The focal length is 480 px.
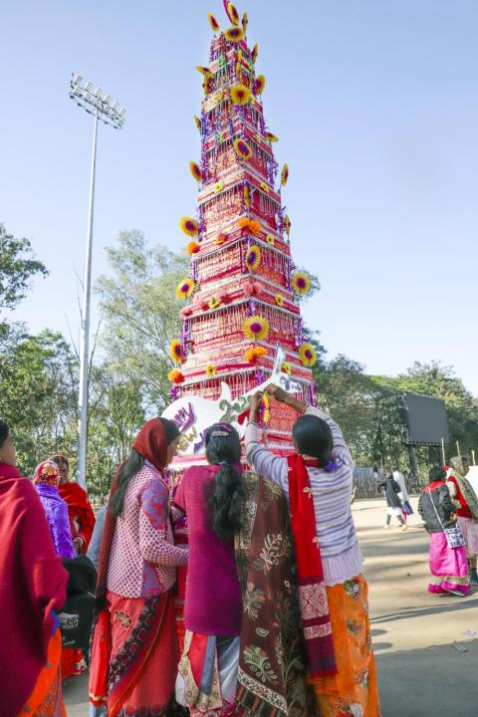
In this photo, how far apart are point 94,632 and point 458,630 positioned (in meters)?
3.38

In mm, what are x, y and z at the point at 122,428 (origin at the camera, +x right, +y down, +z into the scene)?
(-6482, 3923, 26828)

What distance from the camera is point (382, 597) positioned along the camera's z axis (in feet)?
19.5

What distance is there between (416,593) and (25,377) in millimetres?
19386

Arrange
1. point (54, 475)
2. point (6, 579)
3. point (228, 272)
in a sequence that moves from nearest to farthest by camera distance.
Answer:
point (6, 579)
point (54, 475)
point (228, 272)

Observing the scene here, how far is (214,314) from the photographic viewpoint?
12.6 meters

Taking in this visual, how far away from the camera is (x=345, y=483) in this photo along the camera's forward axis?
93.4 inches

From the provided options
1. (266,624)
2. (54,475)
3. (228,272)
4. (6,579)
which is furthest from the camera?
(228,272)

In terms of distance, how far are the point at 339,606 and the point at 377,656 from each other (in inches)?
76.6

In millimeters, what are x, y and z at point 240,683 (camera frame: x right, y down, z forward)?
(6, 1309, 1934)

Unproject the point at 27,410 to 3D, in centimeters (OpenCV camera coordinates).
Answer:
(-864, 214, 1961)

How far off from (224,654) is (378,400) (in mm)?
32160

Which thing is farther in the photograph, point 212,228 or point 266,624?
point 212,228

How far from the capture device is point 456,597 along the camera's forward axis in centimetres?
570

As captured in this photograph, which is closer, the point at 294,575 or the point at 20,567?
the point at 20,567

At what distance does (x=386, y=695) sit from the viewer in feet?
9.72

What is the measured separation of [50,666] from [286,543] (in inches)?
40.8

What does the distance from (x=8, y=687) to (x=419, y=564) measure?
7803mm

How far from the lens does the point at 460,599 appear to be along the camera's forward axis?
552cm

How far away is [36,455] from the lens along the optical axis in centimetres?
2345

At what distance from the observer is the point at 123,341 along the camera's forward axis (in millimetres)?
23719

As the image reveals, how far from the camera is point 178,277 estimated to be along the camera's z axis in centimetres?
2386

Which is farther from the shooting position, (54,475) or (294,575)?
(54,475)
